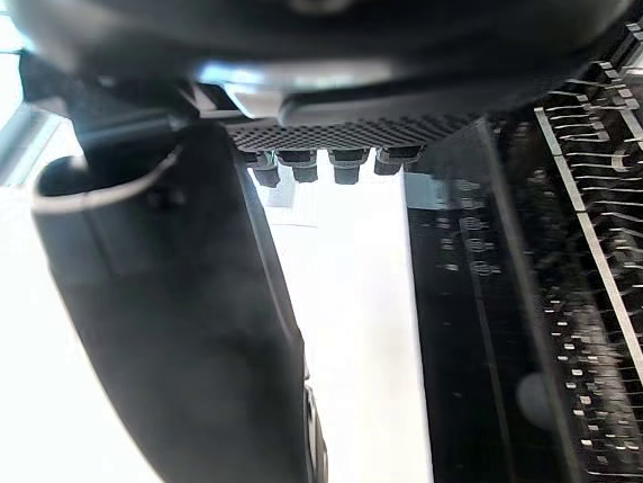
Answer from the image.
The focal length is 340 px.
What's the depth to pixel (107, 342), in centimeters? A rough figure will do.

about 5 cm

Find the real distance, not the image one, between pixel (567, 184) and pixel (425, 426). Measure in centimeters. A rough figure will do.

about 33 cm

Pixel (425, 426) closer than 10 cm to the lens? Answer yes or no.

no

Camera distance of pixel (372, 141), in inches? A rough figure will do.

about 3 in

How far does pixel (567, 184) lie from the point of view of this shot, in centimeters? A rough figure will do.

about 39 cm

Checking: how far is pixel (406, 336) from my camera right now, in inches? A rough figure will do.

about 9 in

